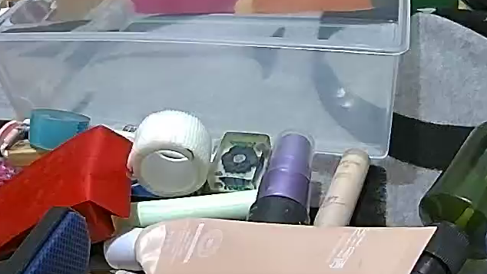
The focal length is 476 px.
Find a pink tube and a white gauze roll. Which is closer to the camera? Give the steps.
Pink tube: pixel (287, 251), depth ≈ 14.2 cm
White gauze roll: pixel (172, 151), depth ≈ 21.3 cm
Comparison: 14.2 < 21.3
Closer to the camera: pink tube
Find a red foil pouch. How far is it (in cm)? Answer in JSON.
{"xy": [41, 193], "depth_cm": 19.5}
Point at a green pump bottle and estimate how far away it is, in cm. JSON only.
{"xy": [483, 178], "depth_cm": 18.3}
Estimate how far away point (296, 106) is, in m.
0.238
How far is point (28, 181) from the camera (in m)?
0.208
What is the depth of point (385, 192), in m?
0.230
